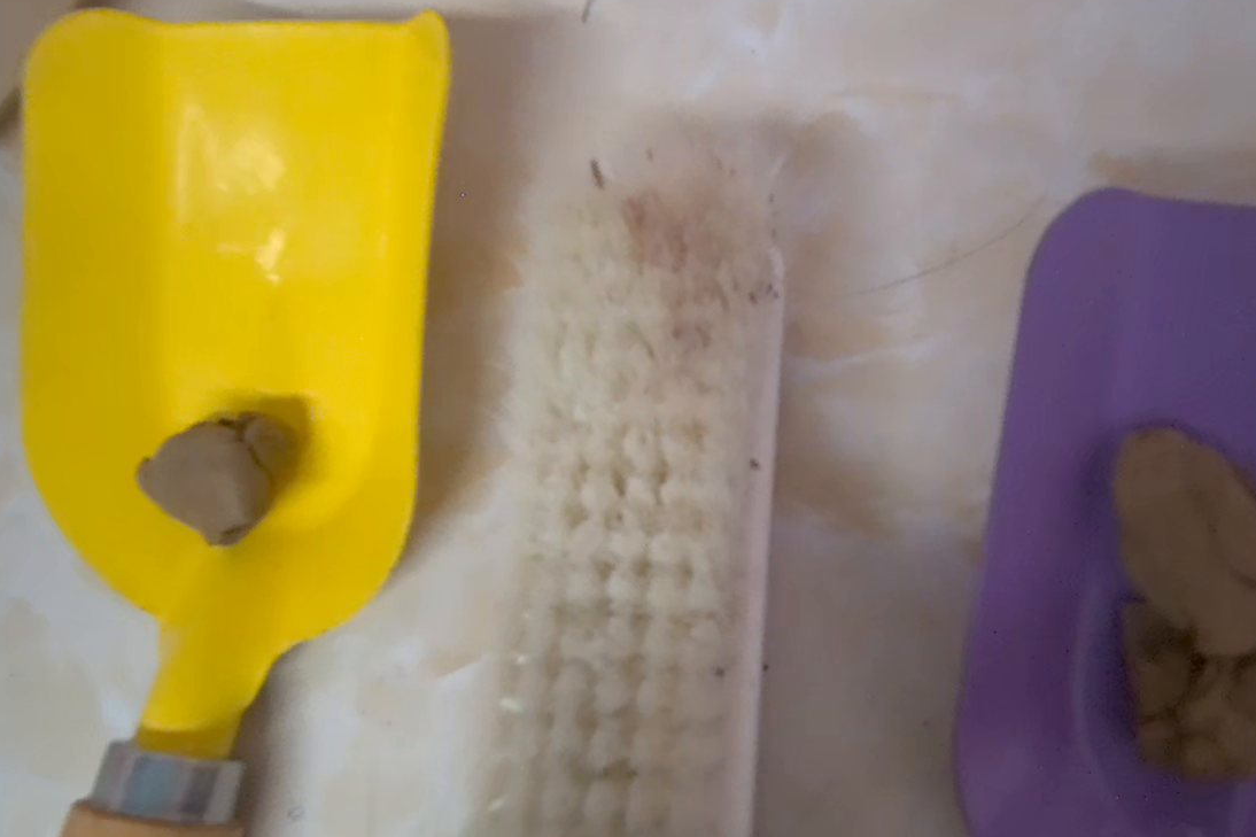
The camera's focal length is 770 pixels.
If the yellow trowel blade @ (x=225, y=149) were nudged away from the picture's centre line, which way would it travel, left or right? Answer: left
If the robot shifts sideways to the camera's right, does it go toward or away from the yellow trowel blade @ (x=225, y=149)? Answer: away from
